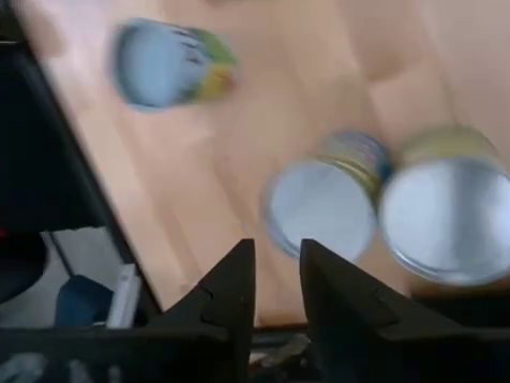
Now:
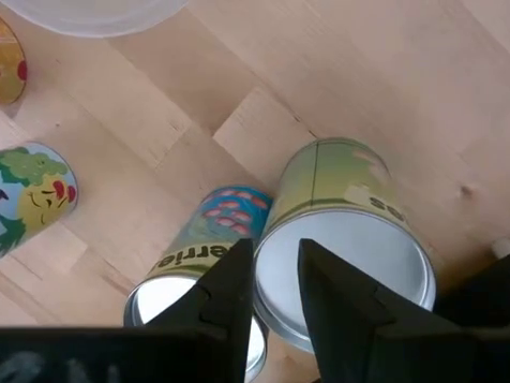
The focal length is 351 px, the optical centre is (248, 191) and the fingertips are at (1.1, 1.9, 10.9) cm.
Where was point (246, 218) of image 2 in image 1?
[367, 167]
